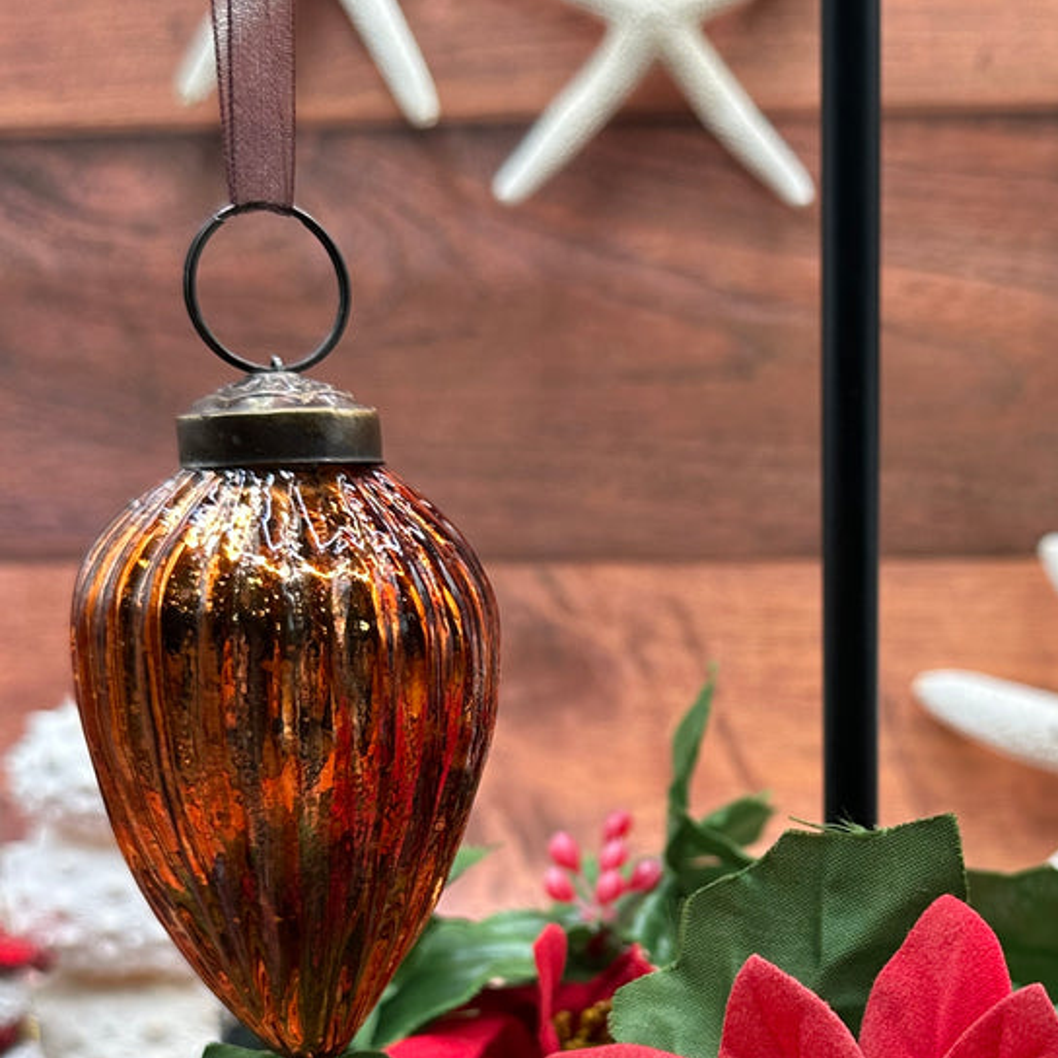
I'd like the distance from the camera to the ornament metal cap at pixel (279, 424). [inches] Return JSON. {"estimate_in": 14.6}
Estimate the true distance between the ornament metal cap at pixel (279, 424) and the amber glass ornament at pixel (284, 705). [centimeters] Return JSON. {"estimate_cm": 3.8}
